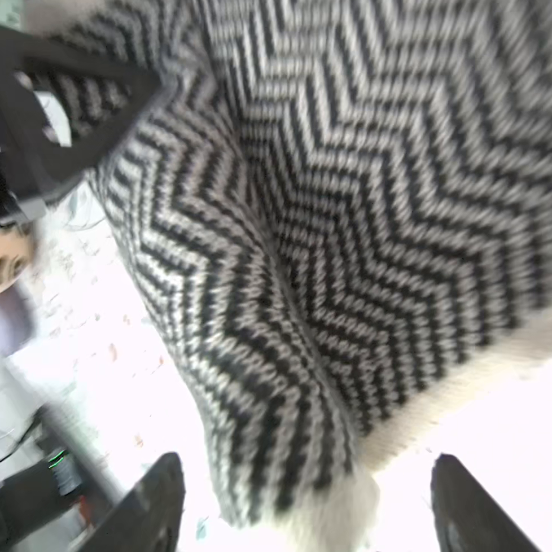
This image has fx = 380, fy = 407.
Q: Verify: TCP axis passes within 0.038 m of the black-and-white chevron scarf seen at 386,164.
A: No
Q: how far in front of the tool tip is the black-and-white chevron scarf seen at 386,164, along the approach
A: About 0.080 m.
